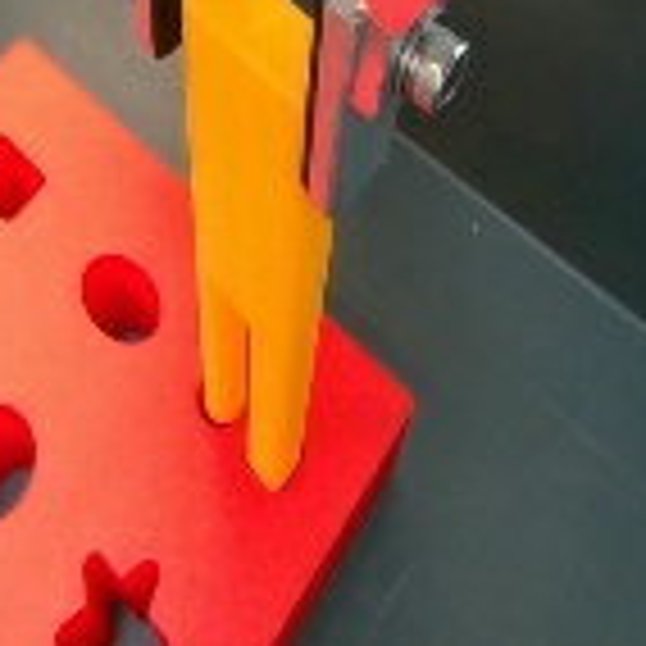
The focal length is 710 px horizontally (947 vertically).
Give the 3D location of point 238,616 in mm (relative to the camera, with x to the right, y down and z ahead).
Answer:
(-28, 72, 238)

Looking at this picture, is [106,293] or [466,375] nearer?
[106,293]

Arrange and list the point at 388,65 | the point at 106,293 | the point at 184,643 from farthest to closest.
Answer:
1. the point at 106,293
2. the point at 184,643
3. the point at 388,65

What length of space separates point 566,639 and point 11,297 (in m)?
0.238

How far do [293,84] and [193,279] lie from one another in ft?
0.503

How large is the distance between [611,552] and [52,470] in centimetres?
22.0

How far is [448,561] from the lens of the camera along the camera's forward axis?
0.301 meters

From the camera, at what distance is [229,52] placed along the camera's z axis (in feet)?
0.466

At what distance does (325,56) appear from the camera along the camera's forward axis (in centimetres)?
11.8

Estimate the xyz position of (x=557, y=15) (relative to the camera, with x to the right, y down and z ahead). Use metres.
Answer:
(0.096, -0.096, 0.302)

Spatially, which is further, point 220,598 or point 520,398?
point 520,398

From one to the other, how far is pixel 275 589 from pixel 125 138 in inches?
6.30

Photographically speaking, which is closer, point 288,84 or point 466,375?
point 288,84

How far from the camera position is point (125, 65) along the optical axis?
0.385 meters

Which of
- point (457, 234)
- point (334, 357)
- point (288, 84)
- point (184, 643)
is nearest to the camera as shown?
point (288, 84)

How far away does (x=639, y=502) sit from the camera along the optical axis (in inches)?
12.49

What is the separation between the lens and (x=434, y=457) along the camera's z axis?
31.6 cm

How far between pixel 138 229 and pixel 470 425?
6.15 inches

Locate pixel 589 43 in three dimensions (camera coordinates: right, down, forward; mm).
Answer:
(107, -86, 300)

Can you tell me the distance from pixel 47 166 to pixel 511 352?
0.714 feet

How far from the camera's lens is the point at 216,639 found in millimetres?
235

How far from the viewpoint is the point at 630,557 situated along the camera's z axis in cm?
30.9

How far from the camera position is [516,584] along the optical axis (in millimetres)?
300
